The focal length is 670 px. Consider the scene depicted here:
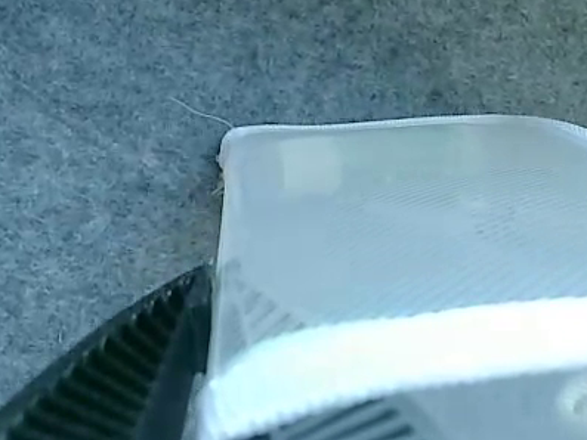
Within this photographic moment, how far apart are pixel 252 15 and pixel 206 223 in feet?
0.33

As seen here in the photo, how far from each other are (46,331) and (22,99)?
102 mm

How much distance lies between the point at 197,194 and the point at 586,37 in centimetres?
20.4

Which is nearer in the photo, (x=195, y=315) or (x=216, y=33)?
(x=195, y=315)

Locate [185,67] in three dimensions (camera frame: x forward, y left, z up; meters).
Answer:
(0.301, 0.049, 0.070)

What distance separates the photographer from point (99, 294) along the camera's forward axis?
11.10 inches

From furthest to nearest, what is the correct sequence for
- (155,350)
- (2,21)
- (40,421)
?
(2,21)
(155,350)
(40,421)

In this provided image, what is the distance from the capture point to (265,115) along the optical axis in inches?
12.04

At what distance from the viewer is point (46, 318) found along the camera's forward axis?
10.92 inches

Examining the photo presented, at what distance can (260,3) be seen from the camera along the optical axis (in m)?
0.31

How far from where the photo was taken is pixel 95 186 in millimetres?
288

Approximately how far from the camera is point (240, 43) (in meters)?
0.31

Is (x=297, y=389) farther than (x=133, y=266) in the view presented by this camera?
No

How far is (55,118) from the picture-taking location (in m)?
0.29

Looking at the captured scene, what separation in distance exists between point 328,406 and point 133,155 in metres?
0.22

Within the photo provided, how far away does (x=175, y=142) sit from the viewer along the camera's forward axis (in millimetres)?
297

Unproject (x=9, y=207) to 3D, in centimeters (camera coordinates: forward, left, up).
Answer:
(27.9, 12.2, 0.5)

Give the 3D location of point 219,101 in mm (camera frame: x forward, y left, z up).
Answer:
(302, 34, 55)

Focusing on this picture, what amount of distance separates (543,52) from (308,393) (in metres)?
0.28

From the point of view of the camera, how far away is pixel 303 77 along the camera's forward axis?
1.020ft

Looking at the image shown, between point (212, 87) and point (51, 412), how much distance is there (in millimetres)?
229

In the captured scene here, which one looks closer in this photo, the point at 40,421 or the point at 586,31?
the point at 40,421

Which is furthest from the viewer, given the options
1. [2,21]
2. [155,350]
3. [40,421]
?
[2,21]
